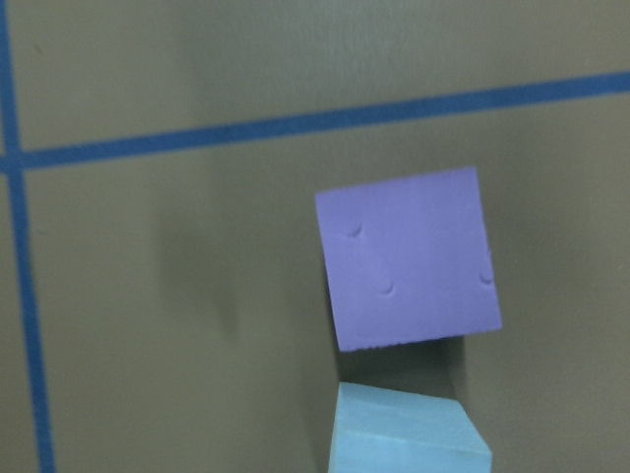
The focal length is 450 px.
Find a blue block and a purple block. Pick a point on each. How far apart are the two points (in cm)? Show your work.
Blue block: pixel (388, 431), depth ≈ 18.3 cm
Purple block: pixel (406, 241), depth ≈ 18.0 cm
Difference in the image plane ≈ 7.7 cm
Depth difference = 18.3 - 18.0 = 0.3 cm
Distance = sqrt(difference in the image plane^2 + depth difference^2) = sqrt(7.7^2 + 0.3^2) = 7.7 cm
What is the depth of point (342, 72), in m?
0.25
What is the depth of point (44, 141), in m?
0.25
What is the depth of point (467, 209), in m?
0.18
